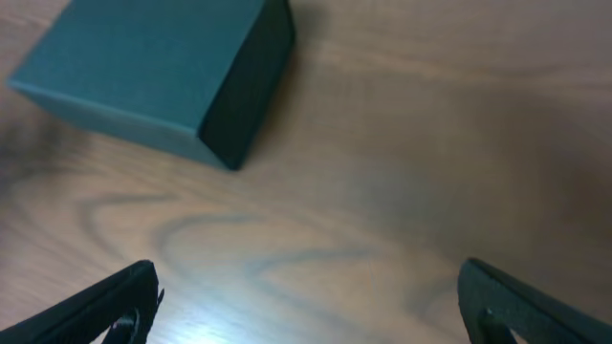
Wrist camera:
More than 480 millimeters between the camera and point column 84, row 182? (Y/N)
N

What's the camera depth reading for point column 302, row 36?
about 357 millimeters

From the camera's point of view, is point column 395, row 275 or point column 95, row 159 farther away?
point column 95, row 159

What's the distance from my viewpoint to point column 226, row 218?
about 292 millimeters

Find the distance between point column 466, row 225 and point column 395, row 275.
about 72 millimeters

What is the depth value of point column 466, row 225?
about 256 millimeters

Depth reading at point column 517, row 181?
about 262 millimeters

